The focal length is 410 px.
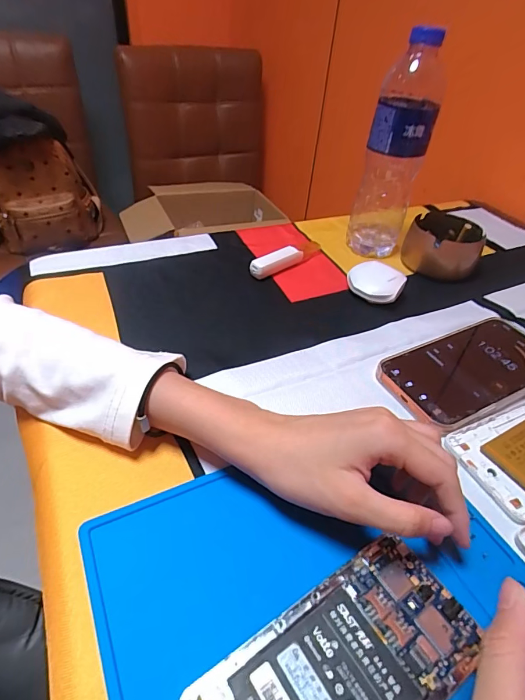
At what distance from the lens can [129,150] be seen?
3.916 feet

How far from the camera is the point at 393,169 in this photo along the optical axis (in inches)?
17.92

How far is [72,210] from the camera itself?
3.281 ft

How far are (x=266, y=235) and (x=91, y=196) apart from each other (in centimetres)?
79.5

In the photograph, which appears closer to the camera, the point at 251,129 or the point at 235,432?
the point at 235,432

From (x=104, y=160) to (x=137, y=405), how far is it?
120.9 centimetres

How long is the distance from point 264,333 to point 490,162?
1.676 feet

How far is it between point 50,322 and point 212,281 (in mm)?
194

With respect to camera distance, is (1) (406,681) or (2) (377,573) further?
(2) (377,573)

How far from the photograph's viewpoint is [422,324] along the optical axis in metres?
0.419

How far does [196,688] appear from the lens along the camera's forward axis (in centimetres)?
18.7

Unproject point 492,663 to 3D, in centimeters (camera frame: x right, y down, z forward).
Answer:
(8.5, 11.6, 15.2)

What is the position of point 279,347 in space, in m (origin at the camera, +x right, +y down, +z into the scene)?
(0.015, -0.002, 0.371)

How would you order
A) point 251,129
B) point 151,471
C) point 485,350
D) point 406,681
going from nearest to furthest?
point 406,681 < point 151,471 < point 485,350 < point 251,129

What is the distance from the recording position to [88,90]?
1081 mm

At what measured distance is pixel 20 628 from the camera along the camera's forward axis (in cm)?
39.0

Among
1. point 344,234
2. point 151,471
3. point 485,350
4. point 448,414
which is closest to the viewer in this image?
point 151,471

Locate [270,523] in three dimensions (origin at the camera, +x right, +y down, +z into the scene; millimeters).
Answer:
(5, 107, 255)

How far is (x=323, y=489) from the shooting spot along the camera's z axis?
221 millimetres

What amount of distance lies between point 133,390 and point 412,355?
242 mm

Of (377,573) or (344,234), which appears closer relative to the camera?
(377,573)

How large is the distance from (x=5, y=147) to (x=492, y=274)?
949 millimetres

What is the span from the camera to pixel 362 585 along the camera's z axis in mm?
223
